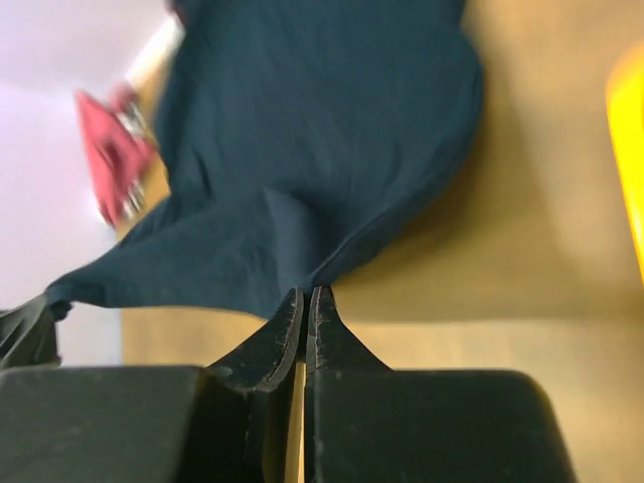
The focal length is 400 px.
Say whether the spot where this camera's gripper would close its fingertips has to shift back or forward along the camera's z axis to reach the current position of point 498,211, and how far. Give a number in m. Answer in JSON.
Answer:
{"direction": "forward", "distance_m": 0.108}

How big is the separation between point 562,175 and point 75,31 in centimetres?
75.1

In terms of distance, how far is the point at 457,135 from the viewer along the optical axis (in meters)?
0.268

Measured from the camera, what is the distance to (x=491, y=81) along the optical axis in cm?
25.7

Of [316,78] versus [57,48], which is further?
[57,48]

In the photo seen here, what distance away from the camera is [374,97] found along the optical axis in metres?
0.318

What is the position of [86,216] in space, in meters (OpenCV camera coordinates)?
(-0.474, -0.055, 0.785)

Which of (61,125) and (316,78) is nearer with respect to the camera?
(316,78)

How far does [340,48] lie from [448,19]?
0.097 meters

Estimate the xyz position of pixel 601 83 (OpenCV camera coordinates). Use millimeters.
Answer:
(152, -88, 215)

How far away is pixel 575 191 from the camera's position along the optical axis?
22.5 centimetres

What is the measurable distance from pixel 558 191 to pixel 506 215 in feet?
0.108

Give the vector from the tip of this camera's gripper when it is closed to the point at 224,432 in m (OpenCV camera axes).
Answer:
(-0.005, 0.000, -0.109)

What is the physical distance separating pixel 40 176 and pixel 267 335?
83.7 centimetres

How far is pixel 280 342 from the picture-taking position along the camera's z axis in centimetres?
9.1

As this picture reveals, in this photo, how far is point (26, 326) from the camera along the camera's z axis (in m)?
0.408

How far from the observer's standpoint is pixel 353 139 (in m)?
0.333

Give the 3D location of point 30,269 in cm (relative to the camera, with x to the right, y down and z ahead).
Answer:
(-53.4, 4.5, 71.6)

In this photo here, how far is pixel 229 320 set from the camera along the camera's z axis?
488 mm

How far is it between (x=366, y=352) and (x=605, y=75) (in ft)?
0.736

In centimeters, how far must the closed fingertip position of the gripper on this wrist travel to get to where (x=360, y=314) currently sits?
19.7

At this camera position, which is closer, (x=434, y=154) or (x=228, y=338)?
(x=434, y=154)

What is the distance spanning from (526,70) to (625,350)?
0.170 metres

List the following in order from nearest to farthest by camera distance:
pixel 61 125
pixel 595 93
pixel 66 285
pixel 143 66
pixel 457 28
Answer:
pixel 595 93
pixel 457 28
pixel 66 285
pixel 143 66
pixel 61 125

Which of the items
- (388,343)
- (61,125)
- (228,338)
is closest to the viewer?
(388,343)

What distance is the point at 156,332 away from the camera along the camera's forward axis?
0.650 metres

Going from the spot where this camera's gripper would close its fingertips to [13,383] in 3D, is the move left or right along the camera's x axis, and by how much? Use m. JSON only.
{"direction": "left", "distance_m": 0.021}
